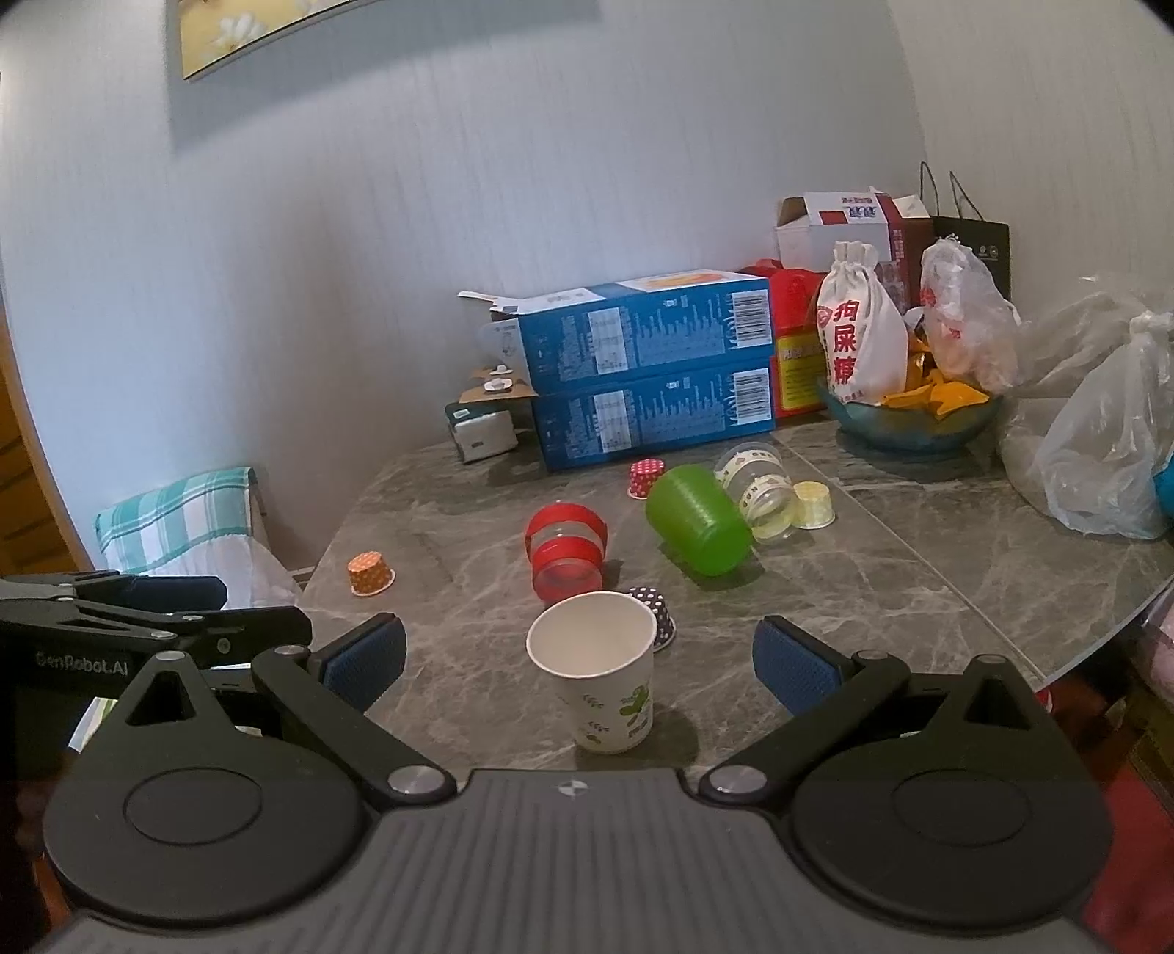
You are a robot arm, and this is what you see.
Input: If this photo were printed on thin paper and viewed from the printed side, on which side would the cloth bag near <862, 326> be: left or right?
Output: right
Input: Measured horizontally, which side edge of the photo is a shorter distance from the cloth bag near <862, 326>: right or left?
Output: right
